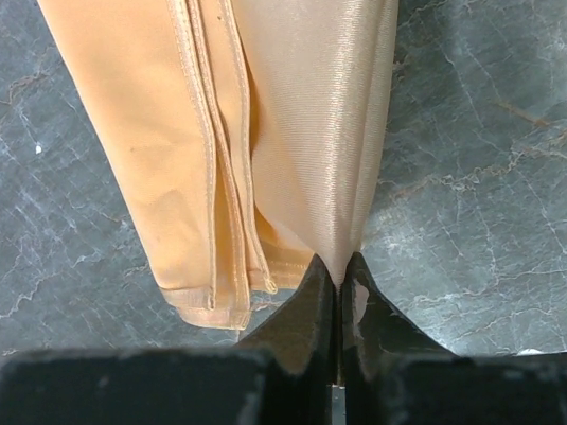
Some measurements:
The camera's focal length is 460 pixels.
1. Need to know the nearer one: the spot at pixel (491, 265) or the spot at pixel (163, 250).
The spot at pixel (491, 265).
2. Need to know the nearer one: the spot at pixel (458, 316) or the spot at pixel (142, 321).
The spot at pixel (458, 316).
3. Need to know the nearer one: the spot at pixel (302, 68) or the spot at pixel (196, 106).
The spot at pixel (302, 68).
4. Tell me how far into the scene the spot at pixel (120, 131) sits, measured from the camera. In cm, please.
21.3 centimeters.
